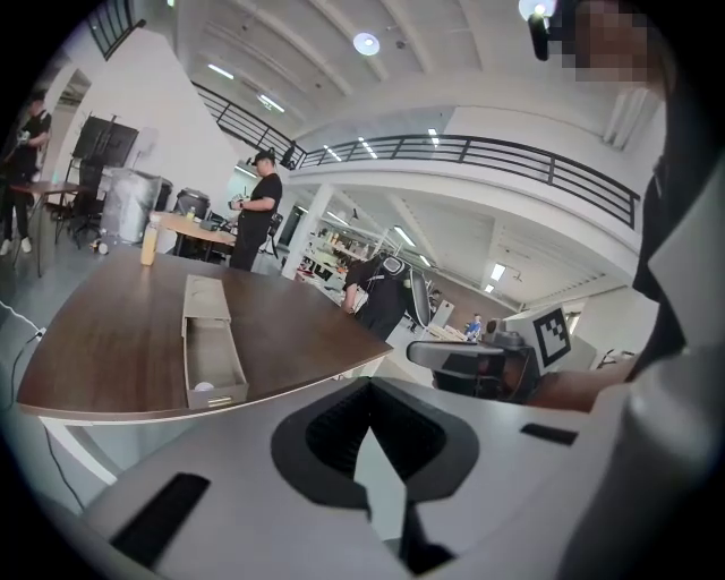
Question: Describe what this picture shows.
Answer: A fisheye view from a gripper shows a brown table with an open drawer box on it, in a large white workshop where several people are standing.

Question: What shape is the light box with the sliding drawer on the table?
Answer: It is a long, narrow rectangle.

Question: Please tell me the depth of the open drawer @ 214,360 as seen from the camera.
Answer: 11.7 inches

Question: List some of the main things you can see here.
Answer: Table, drawer box, bottle, people, balcony railing, ceiling lights, gripper

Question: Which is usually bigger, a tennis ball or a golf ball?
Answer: A tennis ball

